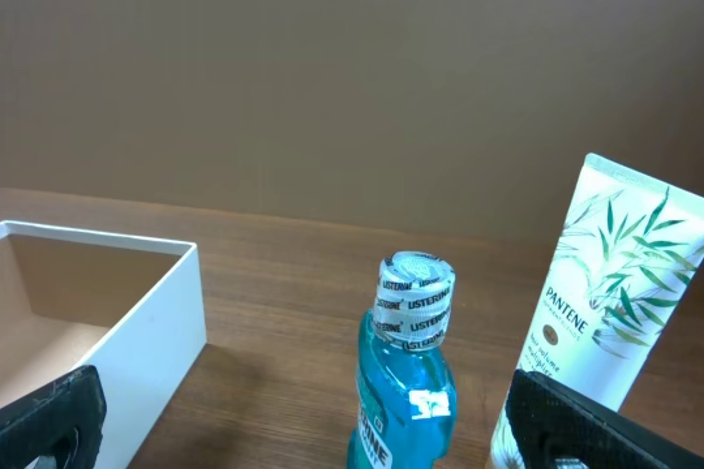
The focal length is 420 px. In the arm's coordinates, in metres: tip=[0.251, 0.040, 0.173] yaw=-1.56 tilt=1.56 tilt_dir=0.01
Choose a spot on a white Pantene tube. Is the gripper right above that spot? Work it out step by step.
White Pantene tube: pixel (640, 232)
Spot straight below the gripper: below the image
Offset right in the image: about 0.135 m
Offset up in the image: about 0.088 m
Image right, in the arm's axes = (cos(yaw), sin(yaw)) = (cos(-1.56), sin(-1.56)) = (0.011, -1.000)
Image up, in the arm's axes = (-sin(yaw), cos(yaw)) = (1.000, 0.011)
Move = offset right * image right + offset up * image up = 0.135 * (0.011, -1.000) + 0.088 * (1.000, 0.011) = (0.089, -0.134) m
Target = tip + move = (0.251, 0.040) + (0.089, -0.134) = (0.340, -0.094) m
Distance to move = sqrt(0.089^2 + (-0.134)^2) = 0.161 m
Lined up (within 0.02 m)? 0.161 >= 0.02, so no
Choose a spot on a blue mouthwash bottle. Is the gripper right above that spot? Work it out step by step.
Blue mouthwash bottle: pixel (400, 438)
Spot straight below the gripper: below the image
Offset right in the image: about 0.039 m
Offset up in the image: about 0.052 m
Image right, in the arm's axes = (cos(yaw), sin(yaw)) = (cos(-1.56), sin(-1.56)) = (0.011, -1.000)
Image up, in the arm's axes = (-sin(yaw), cos(yaw)) = (1.000, 0.011)
Move = offset right * image right + offset up * image up = 0.039 * (0.011, -1.000) + 0.052 * (1.000, 0.011) = (0.052, -0.038) m
Target = tip + move = (0.251, 0.040) + (0.052, -0.038) = (0.303, 0.002) m
Distance to move = sqrt(0.052^2 + (-0.038)^2) = 0.064 m
Lined up (within 0.02 m)? 0.064 >= 0.02, so no
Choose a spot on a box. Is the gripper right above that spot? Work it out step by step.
Box: pixel (38, 300)
Spot straight below the gripper: below the image
Offset right in the image: about -0.258 m
Offset up in the image: about 0.259 m
Image right, in the arm's axes = (cos(yaw), sin(yaw)) = (cos(-1.56), sin(-1.56)) = (0.011, -1.000)
Image up, in the arm's axes = (-sin(yaw), cos(yaw)) = (1.000, 0.011)
Move = offset right * image right + offset up * image up = -0.258 * (0.011, -1.000) + 0.259 * (1.000, 0.011) = (0.256, 0.261) m
Target = tip + move = (0.251, 0.040) + (0.256, 0.261) = (0.507, 0.301) m
Distance to move = sqrt(0.256^2 + 0.261^2) = 0.366 m
Lined up (within 0.02 m)? 0.366 >= 0.02, so no
